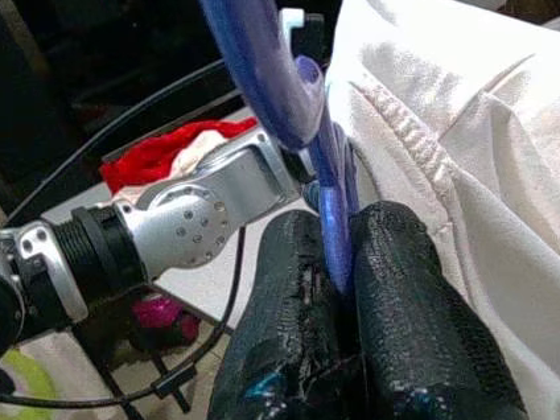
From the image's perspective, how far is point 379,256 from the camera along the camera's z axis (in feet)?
0.240

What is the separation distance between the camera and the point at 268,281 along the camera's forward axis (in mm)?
73

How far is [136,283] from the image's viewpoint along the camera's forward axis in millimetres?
323

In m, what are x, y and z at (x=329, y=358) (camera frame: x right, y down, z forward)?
(0.006, 0.017, 0.062)

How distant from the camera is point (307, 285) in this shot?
0.233ft

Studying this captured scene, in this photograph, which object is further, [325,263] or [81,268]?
[81,268]

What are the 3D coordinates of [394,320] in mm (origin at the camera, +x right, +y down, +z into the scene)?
(14, 13, 63)

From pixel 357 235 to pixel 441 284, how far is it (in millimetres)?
17

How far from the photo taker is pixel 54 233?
0.309 metres

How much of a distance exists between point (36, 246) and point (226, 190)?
109mm

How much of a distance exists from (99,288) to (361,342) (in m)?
0.270

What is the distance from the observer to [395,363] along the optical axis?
0.059 m

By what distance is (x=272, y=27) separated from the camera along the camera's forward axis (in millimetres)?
55

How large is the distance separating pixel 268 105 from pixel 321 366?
3.0cm

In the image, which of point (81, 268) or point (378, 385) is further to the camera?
point (81, 268)

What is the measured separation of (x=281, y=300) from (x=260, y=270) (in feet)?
0.036

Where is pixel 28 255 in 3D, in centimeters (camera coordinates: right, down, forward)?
(-13.5, 2.4, 29.4)

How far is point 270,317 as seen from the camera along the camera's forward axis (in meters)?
0.066

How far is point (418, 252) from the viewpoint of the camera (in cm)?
7.4
